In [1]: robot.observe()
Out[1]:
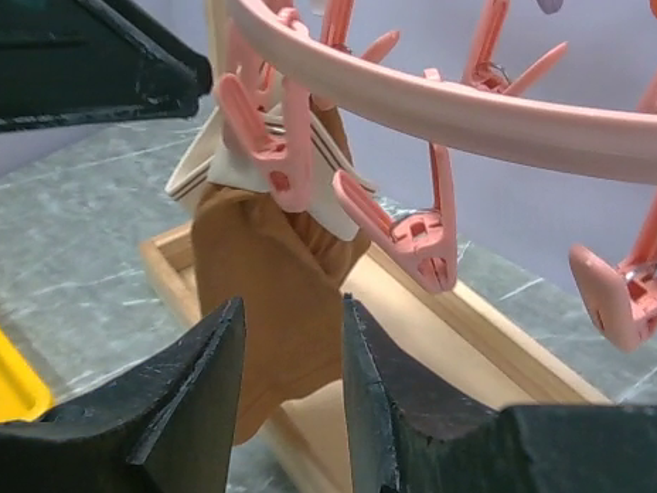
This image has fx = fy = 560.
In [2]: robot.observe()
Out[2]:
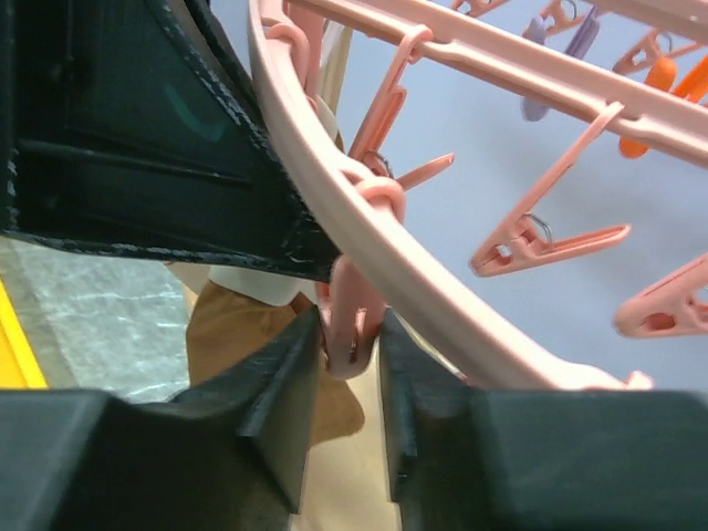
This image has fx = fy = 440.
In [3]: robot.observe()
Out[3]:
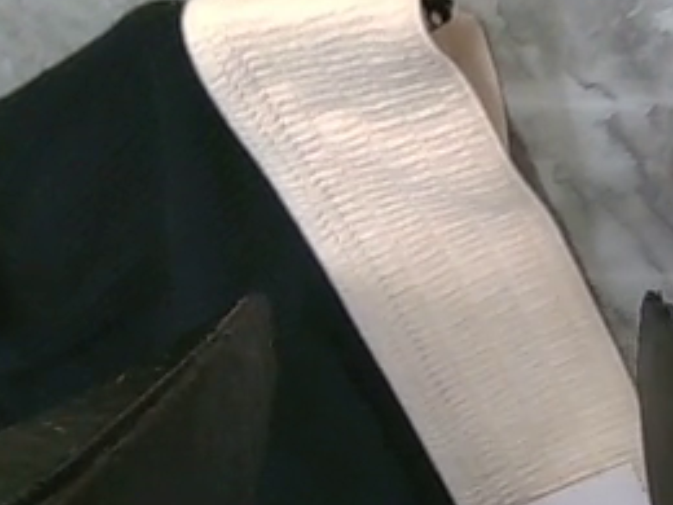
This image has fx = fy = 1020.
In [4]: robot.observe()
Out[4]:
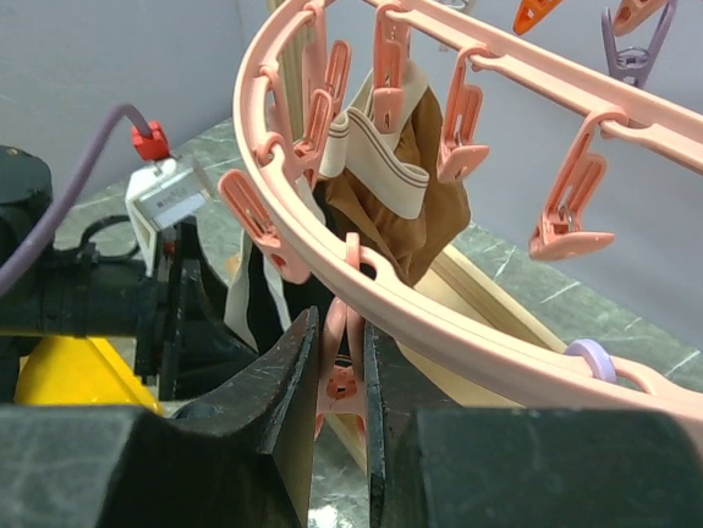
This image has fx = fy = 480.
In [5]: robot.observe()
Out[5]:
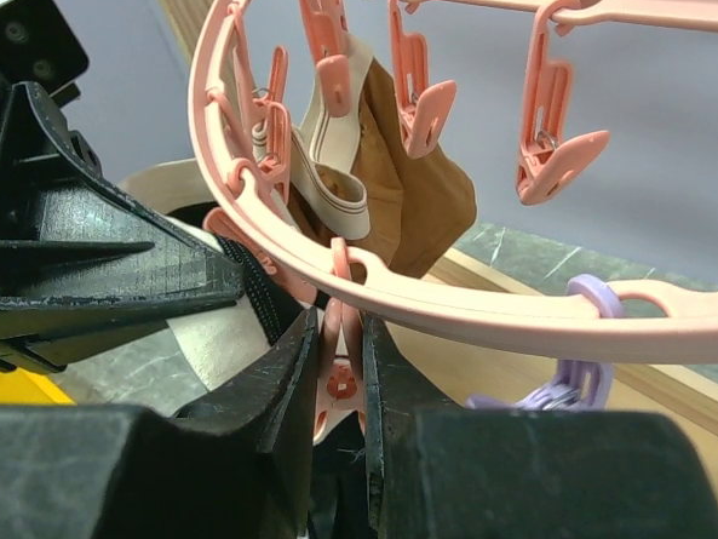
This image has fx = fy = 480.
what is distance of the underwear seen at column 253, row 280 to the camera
That's 162 mm.
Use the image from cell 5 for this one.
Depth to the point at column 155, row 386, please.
I'd say 548 mm.
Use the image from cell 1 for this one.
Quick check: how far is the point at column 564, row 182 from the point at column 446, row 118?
About 489 mm apart.
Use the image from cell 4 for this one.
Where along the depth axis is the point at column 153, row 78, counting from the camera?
I'd estimate 730 mm.
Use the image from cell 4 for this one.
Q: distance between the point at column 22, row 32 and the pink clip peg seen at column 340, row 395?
Looks like 665 mm.
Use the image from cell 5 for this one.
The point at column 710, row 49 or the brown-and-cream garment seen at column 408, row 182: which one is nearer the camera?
It looks like the brown-and-cream garment seen at column 408, row 182 is nearer.
